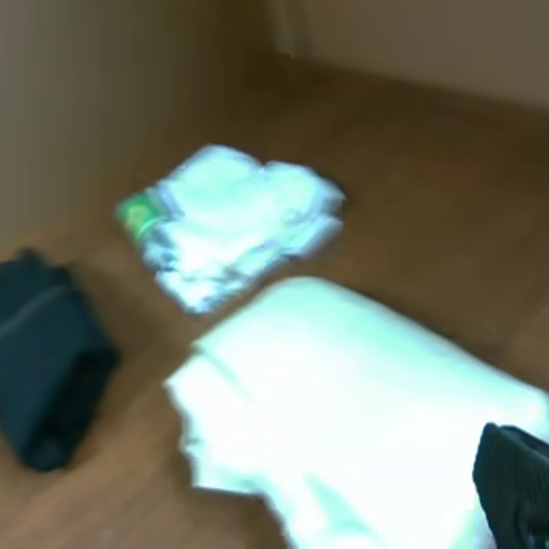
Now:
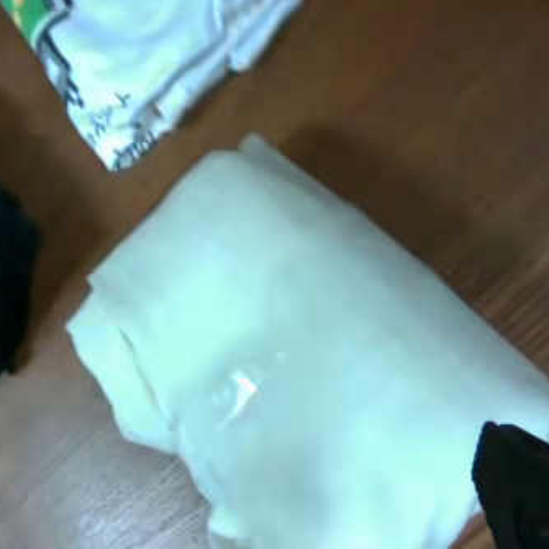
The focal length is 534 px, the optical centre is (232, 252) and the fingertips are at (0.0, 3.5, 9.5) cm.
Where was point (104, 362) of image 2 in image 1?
[200, 403]
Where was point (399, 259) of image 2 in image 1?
[428, 333]
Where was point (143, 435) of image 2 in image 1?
[225, 468]
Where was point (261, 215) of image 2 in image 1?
[332, 300]
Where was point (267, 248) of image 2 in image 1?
[339, 316]
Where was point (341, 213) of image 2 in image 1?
[385, 309]
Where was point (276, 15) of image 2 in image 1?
[322, 227]
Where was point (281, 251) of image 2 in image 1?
[346, 324]
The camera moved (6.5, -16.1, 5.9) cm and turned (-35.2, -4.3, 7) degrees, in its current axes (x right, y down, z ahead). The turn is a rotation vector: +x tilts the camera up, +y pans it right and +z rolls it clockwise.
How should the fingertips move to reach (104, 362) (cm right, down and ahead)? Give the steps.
Same point in image 1: (200, 403)
Lens distortion: small
Corrected for the turn = (200, 403) rotated by (35.2, 4.3, -7) degrees = (239, 65)
Shift in y = 65 − 362 = -297 px
Pixels from centre = 65 − 252 = -187 px
Depth = (focal length × move down − pixels from centre × move ahead) / shift = (534 × (-16.1) − (-187) × 5.9) / (-297) = (-8597.4 − (-1103.3)) / (-297) = -7494.1 / (-297) = 25.2 cm
Right of the camera = (x − centre x) × depth / focal length = (104 − 232) × 25.2 / 534 = -6.0 cm
Down from the camera = (y − centre y) × depth / focal length = (362 − 252) × 25.2 / 534 = 5.2 cm
From the fingertips = (right, down, depth) − fingertips = (-6.0, 5.2, 25.2) − (0.0, 3.5, 9.5) = (-6.0, 1.7, 15.7) cm
Would closing now pinch that exact spot? no
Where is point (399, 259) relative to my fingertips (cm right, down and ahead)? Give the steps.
Same point in image 1: (428, 333)
Lens distortion: small
Corrected for the turn = (428, 333) rotated by (35.2, 4.3, -7) degrees = (491, -51)
Shift in y = -51 − 259 = -310 px
Pixels from centre = -51 − 252 = -303 px
Depth = (focal length × move down − pixels from centre × move ahead) / shift = (534 × (-16.1) − (-303) × 5.9) / (-310) = (-8597.4 − (-1787.7)) / (-310) = -6809.7 / (-310) = 22.0 cm
Right of the camera = (x − centre x) × depth / focal length = (399 − 232) × 22.0 / 534 = 6.9 cm
Down from the camera = (y − centre y) × depth / focal length = (259 − 252) × 22.0 / 534 = 0.3 cm
From the fingertips = (right, down, depth) − fingertips = (6.9, 0.3, 22.0) − (0.0, 3.5, 9.5) = (6.9, -3.2, 12.5) cm
Would closing now pinch that exact spot? no
